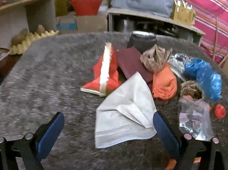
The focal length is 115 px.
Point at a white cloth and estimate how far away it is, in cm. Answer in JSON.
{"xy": [124, 109], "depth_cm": 14.1}
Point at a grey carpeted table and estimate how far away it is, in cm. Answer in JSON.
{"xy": [33, 84], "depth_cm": 20.1}
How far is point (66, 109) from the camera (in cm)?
16.6
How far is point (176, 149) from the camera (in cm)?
5.9
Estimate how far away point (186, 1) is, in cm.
72.1
